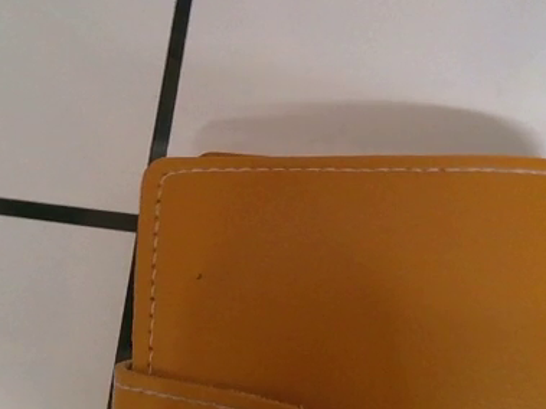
Prompt: Give me the range from the camera to the spot at pixel <134, 225>. (in millimetres)
Response: The camera is separated from the spot at pixel <134, 225> by 122 mm.

Prompt: Give me the range from the camera to the spot at pixel <182, 219>. (in millimetres)
Response: The camera is separated from the spot at pixel <182, 219> by 96 mm.

Prompt: Give me the range from the camera to the spot at pixel <298, 324>. (in millimetres)
Response: The camera is separated from the spot at pixel <298, 324> by 89 mm.

Prompt: Give me the range from the camera to the spot at pixel <342, 285>. (in millimetres)
Response: The camera is separated from the spot at pixel <342, 285> by 89 mm.

